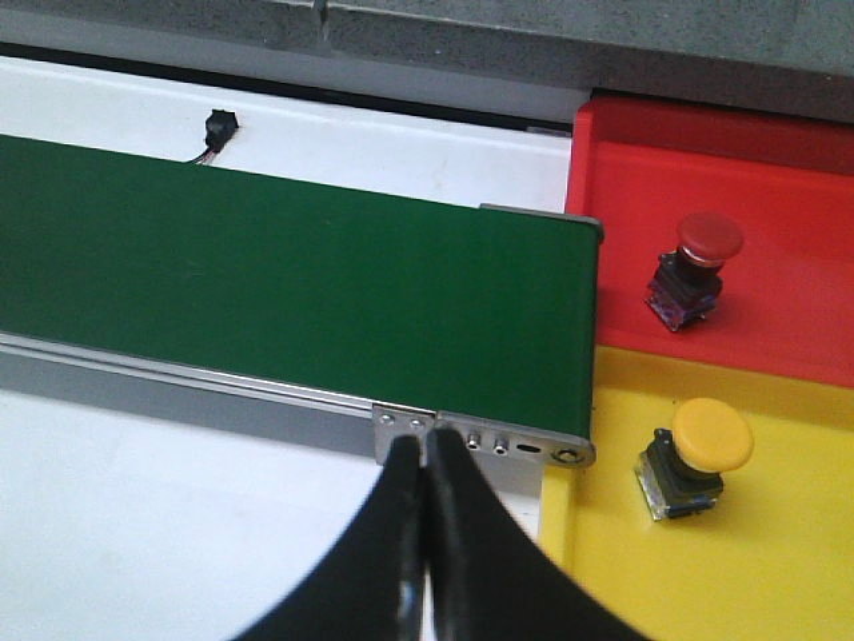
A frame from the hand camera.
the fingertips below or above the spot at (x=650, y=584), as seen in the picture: Above.
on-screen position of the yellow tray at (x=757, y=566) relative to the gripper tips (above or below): Below.
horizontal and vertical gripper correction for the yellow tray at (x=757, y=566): Right: 6.8in and down: 7.2in.
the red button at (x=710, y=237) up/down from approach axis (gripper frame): Down: 1.1in.
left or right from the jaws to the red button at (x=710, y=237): Right.
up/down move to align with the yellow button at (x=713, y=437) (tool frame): Down: 3.9in.
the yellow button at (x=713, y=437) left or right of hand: Right.
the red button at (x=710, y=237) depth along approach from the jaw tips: 11.2in.
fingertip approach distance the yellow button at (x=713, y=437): 7.0in.
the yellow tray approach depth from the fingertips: 7.3in.
